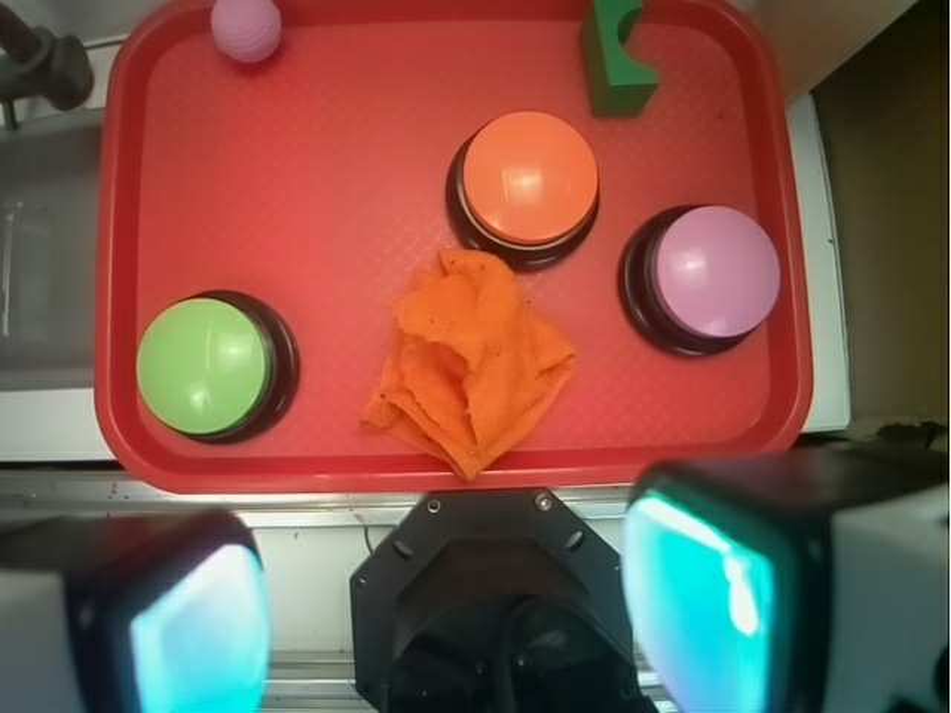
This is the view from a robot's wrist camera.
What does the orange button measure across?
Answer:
2.8 inches
